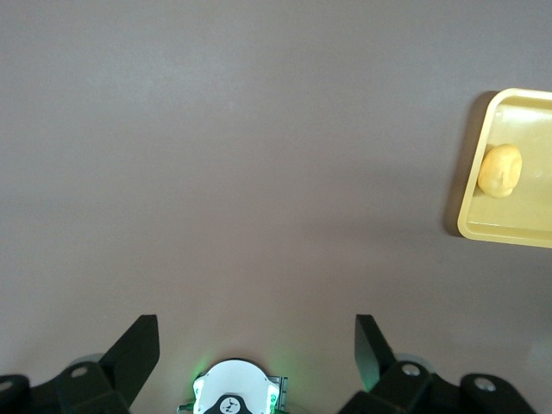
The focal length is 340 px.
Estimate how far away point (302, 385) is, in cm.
71.5
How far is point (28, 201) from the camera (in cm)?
63.6
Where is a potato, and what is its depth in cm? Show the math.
Pixel: (500, 169)
Edges: (491, 197), (509, 145)
Size in pixels = √((509 − 491)² + (197 − 145)²) = 55 px
Physical size ≈ 9.0 cm
Depth = focal length × physical size / size in pixels = 340 × 9.0 / 55 = 55.6 cm
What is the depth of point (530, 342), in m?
0.669
